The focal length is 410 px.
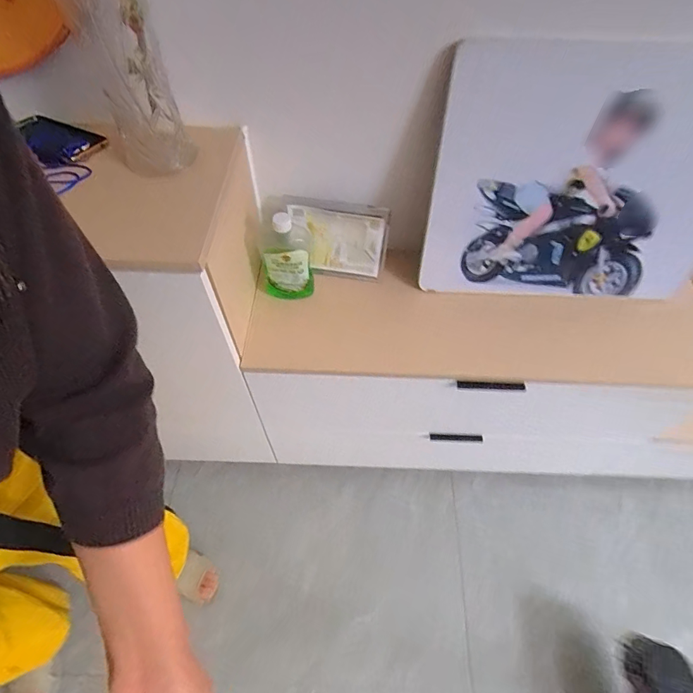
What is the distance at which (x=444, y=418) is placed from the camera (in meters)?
0.878

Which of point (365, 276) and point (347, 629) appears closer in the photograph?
point (365, 276)

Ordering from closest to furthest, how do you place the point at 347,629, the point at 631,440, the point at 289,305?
the point at 289,305, the point at 631,440, the point at 347,629

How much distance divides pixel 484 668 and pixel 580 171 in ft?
3.734

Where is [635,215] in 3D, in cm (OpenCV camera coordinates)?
(47.7, -21.6, 67.8)

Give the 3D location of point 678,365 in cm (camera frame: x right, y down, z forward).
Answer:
(57.0, 3.3, 70.5)

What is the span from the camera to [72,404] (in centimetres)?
29.1

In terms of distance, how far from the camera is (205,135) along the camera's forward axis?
0.637 m

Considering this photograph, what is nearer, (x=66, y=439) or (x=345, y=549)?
(x=66, y=439)

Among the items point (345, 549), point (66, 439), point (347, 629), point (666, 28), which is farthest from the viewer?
point (345, 549)

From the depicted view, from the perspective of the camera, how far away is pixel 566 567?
110.9 cm

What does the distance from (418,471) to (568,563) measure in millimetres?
462

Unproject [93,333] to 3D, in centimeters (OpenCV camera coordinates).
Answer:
(-17.6, -0.9, 28.5)

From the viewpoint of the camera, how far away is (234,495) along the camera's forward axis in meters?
1.169

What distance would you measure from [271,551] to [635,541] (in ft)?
3.258

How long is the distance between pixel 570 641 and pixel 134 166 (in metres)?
1.393

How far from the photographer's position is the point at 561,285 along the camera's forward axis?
2.538 ft

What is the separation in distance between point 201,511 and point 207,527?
44mm

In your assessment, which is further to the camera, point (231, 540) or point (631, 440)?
point (231, 540)

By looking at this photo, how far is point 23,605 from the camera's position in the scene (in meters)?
0.805

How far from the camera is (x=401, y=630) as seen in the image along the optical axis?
1.038 meters

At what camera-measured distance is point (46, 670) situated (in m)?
0.923

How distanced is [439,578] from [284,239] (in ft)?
3.157
